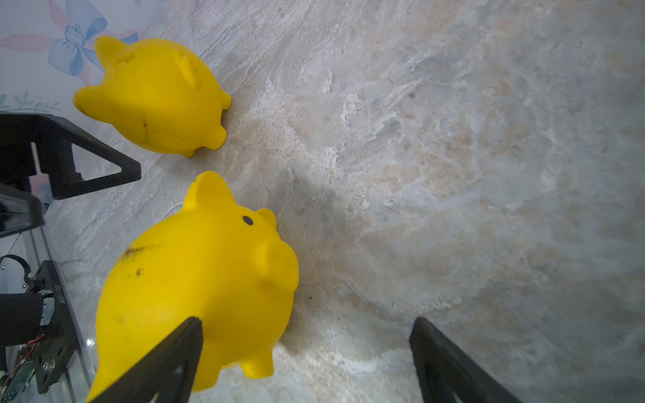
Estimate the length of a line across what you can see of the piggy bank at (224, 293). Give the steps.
Physical size ≈ 10.0 cm
Edges: (106, 281), (292, 301)
Size in the image = sqrt((292 - 106)^2 + (301 - 281)^2) = 187 px
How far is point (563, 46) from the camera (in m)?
0.144
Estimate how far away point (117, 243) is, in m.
0.311
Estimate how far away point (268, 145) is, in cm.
23.5
